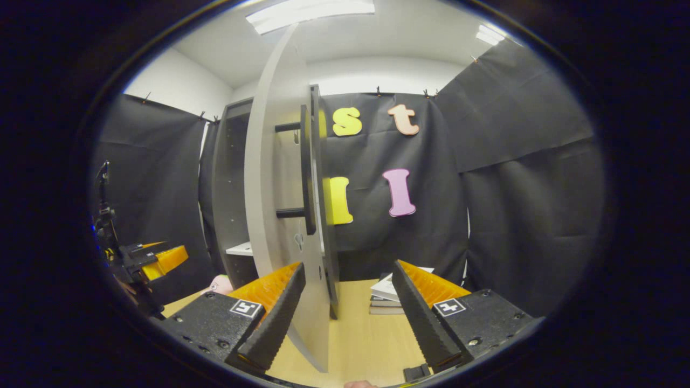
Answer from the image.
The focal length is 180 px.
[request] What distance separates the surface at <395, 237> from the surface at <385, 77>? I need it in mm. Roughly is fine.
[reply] Roughly 1297 millimetres.
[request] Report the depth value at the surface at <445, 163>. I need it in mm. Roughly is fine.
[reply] Roughly 826 millimetres.
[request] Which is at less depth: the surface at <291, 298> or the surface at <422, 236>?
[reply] The surface at <291, 298>.
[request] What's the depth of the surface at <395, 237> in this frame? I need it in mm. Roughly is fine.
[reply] Roughly 865 millimetres.
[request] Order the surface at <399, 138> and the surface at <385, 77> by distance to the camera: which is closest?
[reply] The surface at <399, 138>.
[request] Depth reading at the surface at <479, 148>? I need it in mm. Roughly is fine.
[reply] Roughly 769 millimetres.
